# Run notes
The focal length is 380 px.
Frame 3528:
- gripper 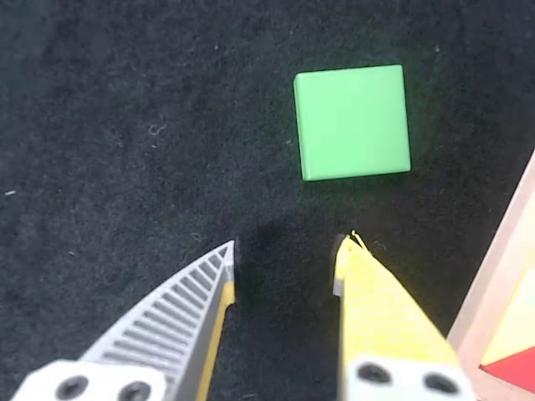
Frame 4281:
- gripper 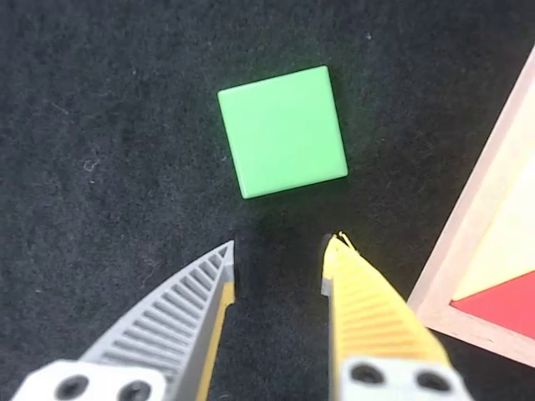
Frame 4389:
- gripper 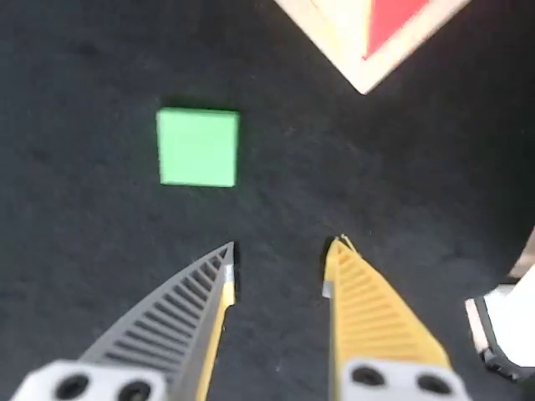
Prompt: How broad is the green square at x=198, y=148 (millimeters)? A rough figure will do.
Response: 37

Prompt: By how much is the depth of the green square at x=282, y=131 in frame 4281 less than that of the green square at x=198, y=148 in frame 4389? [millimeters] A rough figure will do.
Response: 55

